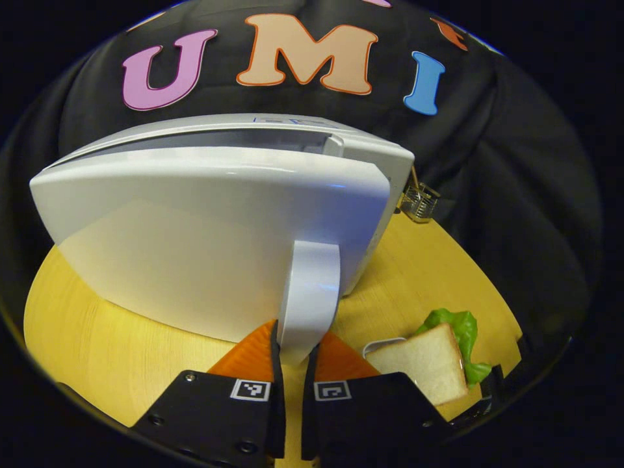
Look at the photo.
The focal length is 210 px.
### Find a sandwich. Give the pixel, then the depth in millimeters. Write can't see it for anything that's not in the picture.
(x=424, y=367), 146 mm

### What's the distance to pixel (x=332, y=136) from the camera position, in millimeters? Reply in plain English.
Looking through the camera, pixel (x=332, y=136) is about 162 mm away.

